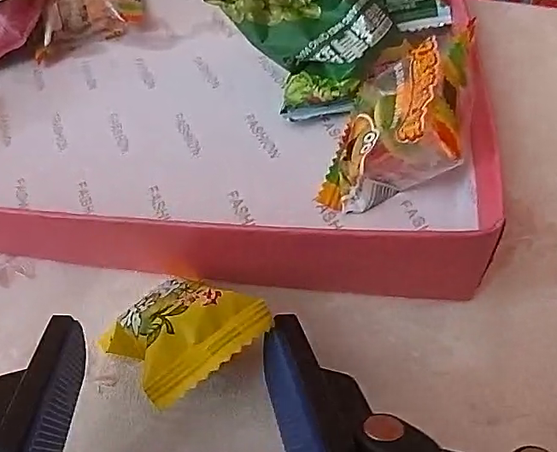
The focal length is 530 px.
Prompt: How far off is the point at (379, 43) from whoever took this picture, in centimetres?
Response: about 16.4 cm

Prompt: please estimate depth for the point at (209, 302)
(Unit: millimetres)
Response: about 111 mm

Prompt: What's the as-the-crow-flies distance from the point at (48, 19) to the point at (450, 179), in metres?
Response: about 0.180 m

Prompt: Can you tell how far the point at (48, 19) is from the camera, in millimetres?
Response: about 205 mm

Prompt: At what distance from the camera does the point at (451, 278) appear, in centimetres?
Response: about 12.5 cm

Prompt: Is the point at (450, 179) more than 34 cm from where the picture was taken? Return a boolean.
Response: false

